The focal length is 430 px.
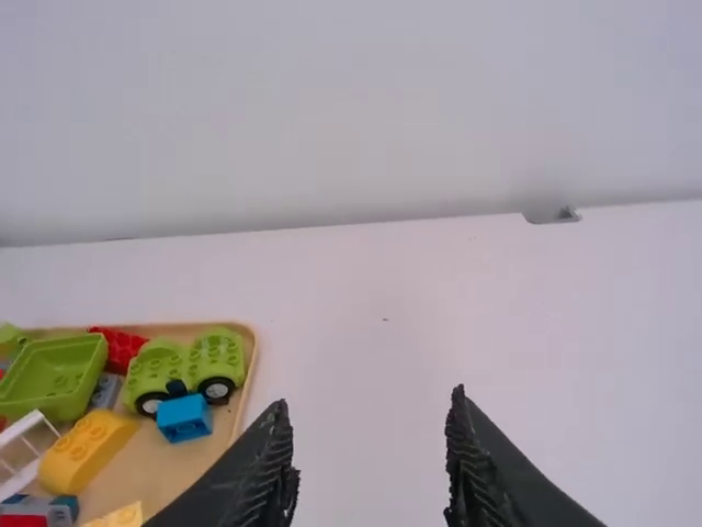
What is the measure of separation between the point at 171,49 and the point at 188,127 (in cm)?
8.4

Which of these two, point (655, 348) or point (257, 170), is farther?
point (257, 170)

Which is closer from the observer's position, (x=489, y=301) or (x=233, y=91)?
(x=489, y=301)

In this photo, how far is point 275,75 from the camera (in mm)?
474

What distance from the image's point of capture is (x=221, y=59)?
0.462 metres

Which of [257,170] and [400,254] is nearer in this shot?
[400,254]

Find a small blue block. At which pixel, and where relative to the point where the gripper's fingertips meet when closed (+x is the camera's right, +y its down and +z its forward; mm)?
(185, 418), offset (-127, 75, 214)

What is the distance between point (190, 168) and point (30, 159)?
0.633 ft

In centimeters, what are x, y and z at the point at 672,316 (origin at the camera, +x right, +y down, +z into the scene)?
(29.3, 4.6, 39.7)

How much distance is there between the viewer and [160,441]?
1.058 ft

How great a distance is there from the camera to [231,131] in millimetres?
509

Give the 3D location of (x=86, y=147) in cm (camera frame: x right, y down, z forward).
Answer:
(-33.2, -14.5, 51.4)

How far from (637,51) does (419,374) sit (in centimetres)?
43.6

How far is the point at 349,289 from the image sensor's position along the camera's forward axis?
0.453 metres

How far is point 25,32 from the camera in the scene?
1.444 feet

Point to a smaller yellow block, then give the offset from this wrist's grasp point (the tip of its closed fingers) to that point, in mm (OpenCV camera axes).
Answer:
(85,449), offset (-195, 94, 204)

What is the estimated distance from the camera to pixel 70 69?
0.462 m

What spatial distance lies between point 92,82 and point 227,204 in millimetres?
197

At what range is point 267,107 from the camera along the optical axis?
1.619 ft
